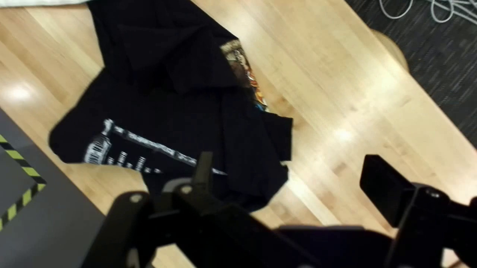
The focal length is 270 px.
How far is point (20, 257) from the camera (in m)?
1.580
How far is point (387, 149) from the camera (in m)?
0.492
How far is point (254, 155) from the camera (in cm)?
44.5
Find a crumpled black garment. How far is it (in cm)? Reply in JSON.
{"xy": [178, 100], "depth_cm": 45.5}
